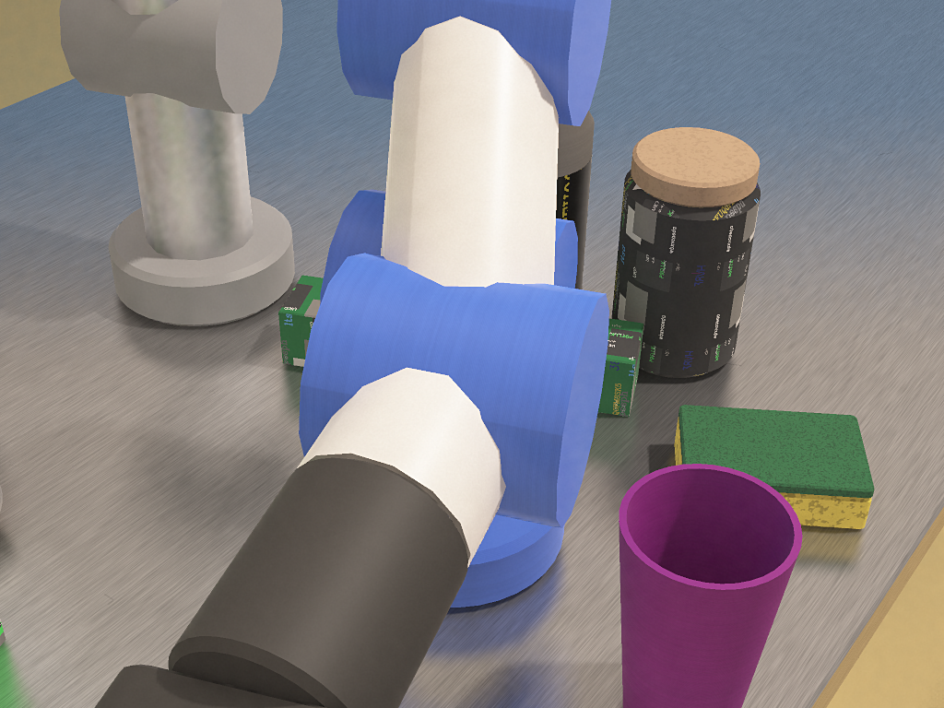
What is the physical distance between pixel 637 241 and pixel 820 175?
30.5 centimetres

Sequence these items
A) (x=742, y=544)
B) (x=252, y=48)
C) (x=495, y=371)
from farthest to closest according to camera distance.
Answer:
(x=252, y=48) → (x=742, y=544) → (x=495, y=371)

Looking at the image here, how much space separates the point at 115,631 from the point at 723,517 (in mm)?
280

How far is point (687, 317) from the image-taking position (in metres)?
0.734

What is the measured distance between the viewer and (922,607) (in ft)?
5.019

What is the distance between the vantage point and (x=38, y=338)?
788mm

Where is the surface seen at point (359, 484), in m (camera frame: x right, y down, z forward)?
(-0.035, 0.040, 0.406)

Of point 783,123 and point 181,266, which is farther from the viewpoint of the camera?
point 783,123

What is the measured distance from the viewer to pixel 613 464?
70.3 centimetres

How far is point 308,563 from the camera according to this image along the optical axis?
38.4 centimetres

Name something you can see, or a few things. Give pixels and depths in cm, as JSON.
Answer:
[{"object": "jar", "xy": [686, 247], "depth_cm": 70.8}, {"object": "cup", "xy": [693, 619], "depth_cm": 49.5}]

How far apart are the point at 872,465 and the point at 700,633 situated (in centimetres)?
24.8

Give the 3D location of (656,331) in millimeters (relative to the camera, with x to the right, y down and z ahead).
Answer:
(104, -13, 744)

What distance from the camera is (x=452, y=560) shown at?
1.354 feet

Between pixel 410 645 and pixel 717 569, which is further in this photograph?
pixel 717 569

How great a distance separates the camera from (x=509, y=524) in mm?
614

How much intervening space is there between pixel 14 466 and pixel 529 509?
1.164 feet

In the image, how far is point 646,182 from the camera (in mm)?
705
